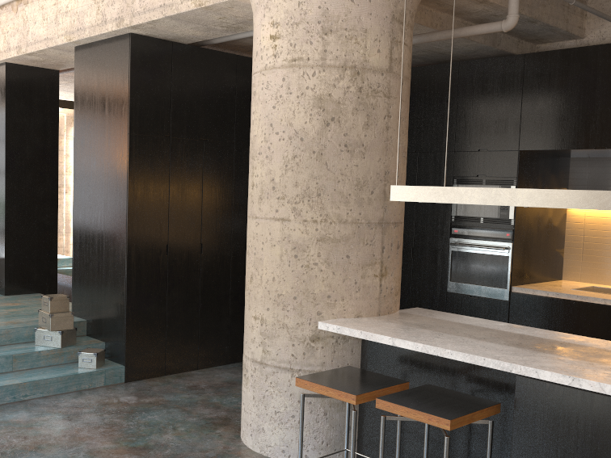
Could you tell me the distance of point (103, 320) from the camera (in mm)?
6501

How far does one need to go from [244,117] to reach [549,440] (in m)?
4.59

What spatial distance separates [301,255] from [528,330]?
145 centimetres

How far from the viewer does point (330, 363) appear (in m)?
4.50

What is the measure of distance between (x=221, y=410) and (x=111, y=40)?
3.33 metres

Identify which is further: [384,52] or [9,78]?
[9,78]

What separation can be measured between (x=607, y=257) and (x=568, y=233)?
446 millimetres

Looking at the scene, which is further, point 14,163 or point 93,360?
point 14,163

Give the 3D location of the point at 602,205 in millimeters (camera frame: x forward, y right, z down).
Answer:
(3335, 1376, -108)

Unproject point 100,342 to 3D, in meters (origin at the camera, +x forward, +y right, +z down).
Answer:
(6.45, -1.86, 1.03)

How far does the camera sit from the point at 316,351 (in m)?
4.50

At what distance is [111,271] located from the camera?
20.9ft

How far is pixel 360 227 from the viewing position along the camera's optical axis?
449cm

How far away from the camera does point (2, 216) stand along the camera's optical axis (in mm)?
7958

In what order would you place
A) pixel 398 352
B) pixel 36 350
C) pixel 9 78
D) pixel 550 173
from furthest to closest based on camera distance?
1. pixel 9 78
2. pixel 550 173
3. pixel 36 350
4. pixel 398 352

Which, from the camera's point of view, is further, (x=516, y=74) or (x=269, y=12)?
(x=516, y=74)

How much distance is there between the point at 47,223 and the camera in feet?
27.1

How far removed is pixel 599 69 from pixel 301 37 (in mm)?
2828

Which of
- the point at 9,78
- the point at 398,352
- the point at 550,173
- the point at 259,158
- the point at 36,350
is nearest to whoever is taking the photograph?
the point at 398,352

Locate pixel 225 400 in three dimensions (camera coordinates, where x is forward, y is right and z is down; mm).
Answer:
(5856, -656, 1411)

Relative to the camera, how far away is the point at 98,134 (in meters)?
6.51

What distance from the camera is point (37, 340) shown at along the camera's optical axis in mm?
6247

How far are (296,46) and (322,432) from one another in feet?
7.96
